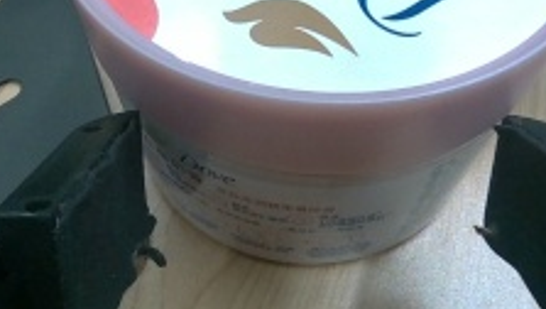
Q1. the surface at (395, 263) vs the tub at (326, 23), which is further away
A1. surface at (395, 263)

Q2. What's the range from the camera to the surface at (228, 128) in cm?
A2. 7.3

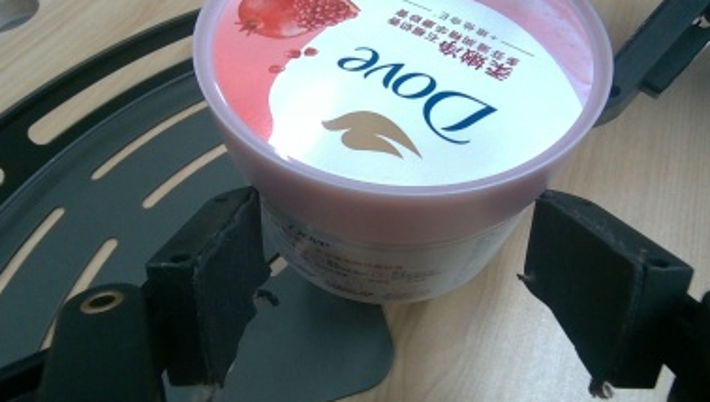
Q3. What's the range from the camera to the tub at (402, 98) in cm?
A3. 7.5

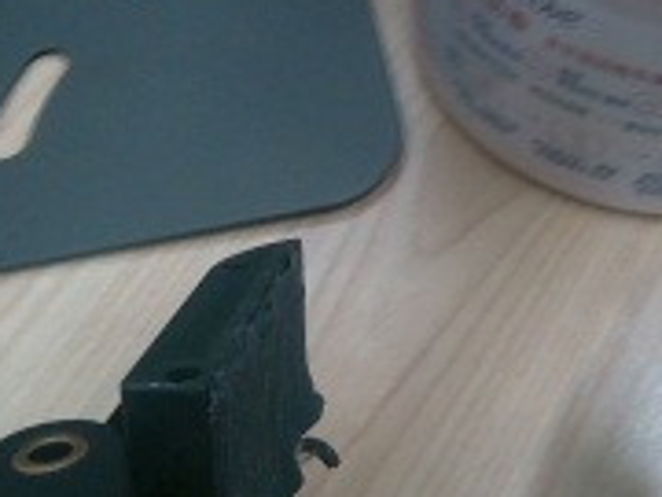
Q4. What's the range from the camera to the surface at (634, 60) in cm?
A4. 10.5

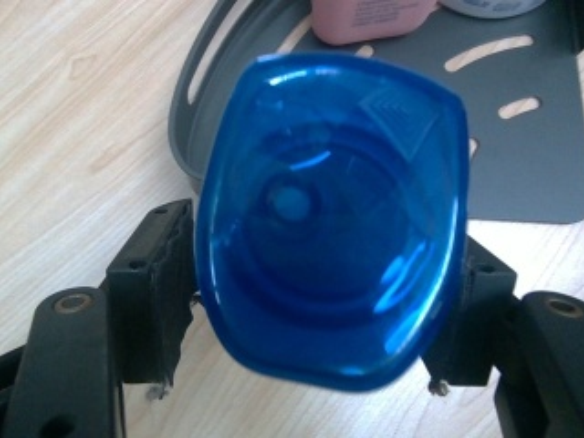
Q5. What's the range from the camera to the surface at (455, 44) in cm?
A5. 24.4

